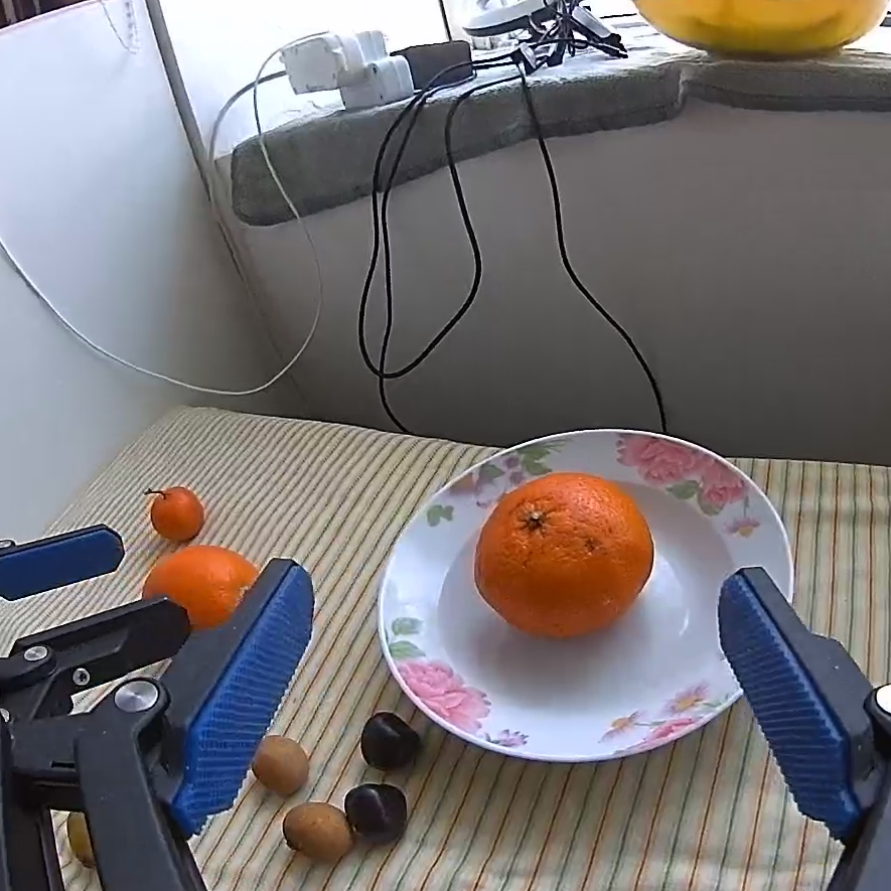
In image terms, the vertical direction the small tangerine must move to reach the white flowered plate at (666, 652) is down.
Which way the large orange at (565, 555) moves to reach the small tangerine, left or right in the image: left.
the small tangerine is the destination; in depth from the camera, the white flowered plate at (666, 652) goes farther
